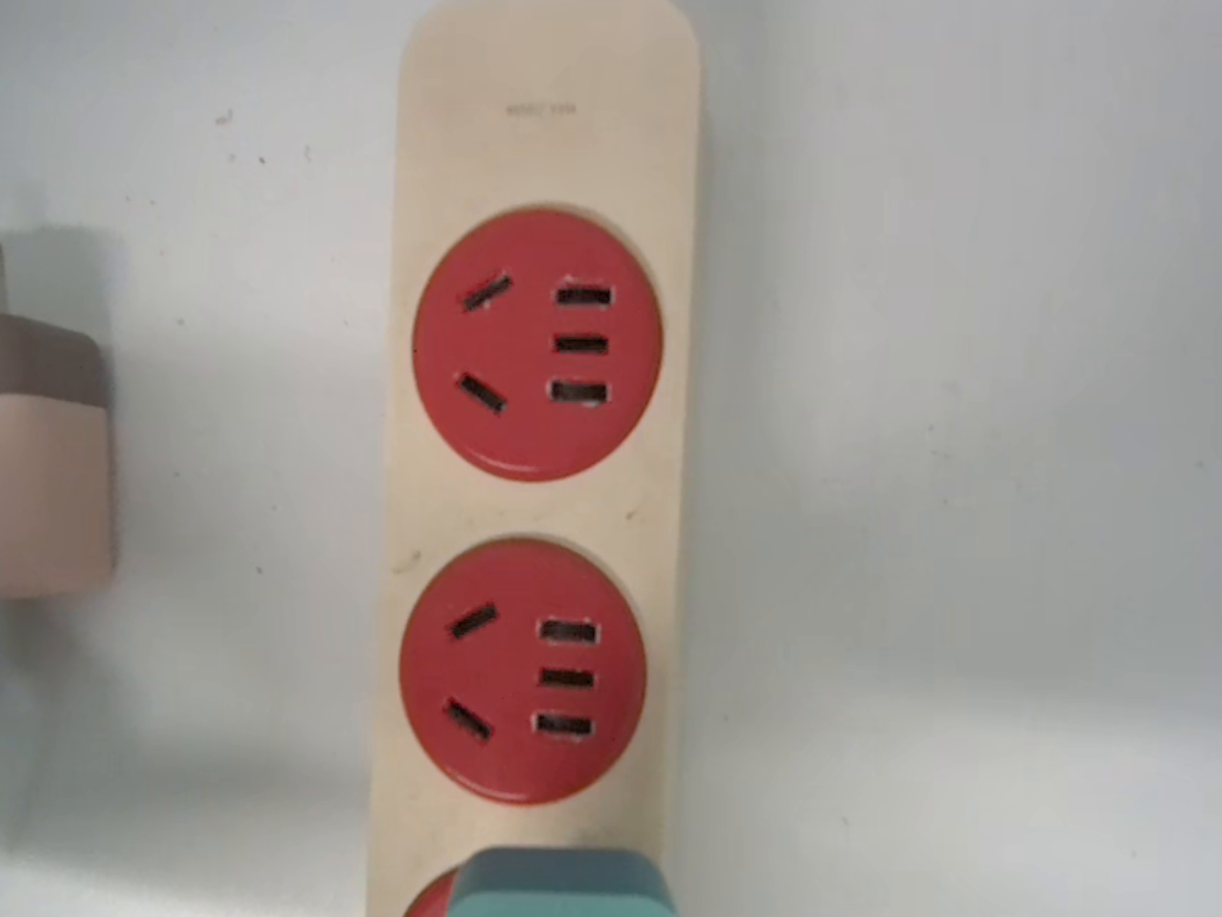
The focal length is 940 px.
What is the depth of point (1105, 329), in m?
0.152
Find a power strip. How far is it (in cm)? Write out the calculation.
Location: (543, 227)
Endpoints: (386, 532), (680, 544)
Apparent size = √((680 − 386)² + (544 − 532)²) = 294 px
Real size ≈ 4.5 cm
Depth = focal length × real size ÷ apparent size = 940 × 4.5 ÷ 294 = 14.4 cm
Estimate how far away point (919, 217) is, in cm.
15.7
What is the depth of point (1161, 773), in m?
0.153
